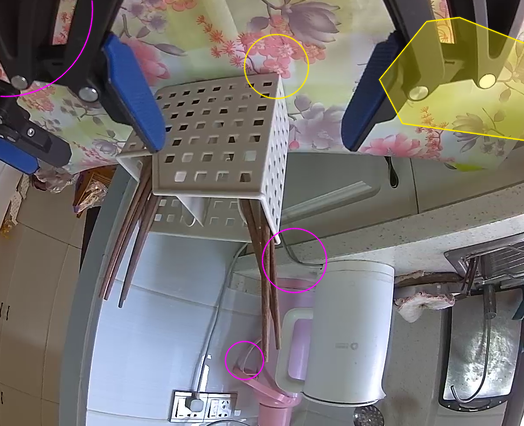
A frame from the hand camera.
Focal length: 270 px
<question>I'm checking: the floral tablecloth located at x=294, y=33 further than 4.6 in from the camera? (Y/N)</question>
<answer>Y.</answer>
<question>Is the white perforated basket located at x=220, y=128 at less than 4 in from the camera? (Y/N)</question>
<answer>N.</answer>
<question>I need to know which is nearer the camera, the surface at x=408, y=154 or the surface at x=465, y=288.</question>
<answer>I'd say the surface at x=408, y=154.</answer>
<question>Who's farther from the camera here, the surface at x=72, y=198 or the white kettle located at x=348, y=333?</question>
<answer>The surface at x=72, y=198 is further away.</answer>
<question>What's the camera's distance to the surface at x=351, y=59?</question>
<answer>8.3 in, roughly.</answer>
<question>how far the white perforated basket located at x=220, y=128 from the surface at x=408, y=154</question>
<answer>Somewhere around 9.7 in.</answer>
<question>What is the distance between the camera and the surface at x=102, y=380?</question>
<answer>About 15.8 in.</answer>
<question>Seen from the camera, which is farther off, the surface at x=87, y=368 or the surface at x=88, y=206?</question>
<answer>I think the surface at x=88, y=206.</answer>
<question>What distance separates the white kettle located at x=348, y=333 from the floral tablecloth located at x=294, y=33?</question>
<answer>They're about 16.3 in apart.</answer>
